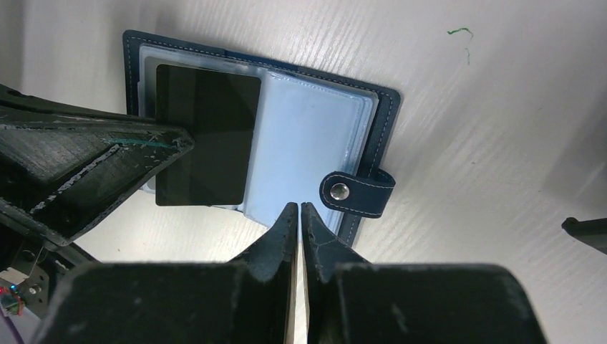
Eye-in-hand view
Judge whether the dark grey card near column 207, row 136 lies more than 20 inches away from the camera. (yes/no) No.
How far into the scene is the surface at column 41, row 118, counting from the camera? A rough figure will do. About 5 inches.
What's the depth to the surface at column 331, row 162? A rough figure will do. About 7 inches.
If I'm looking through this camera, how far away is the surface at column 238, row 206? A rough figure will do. About 8 inches.
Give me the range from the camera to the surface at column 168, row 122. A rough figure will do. About 7 inches.
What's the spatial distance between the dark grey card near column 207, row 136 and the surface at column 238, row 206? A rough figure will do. About 2 inches.
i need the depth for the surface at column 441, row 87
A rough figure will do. About 6 inches.
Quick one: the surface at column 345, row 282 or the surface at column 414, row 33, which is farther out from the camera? The surface at column 414, row 33.
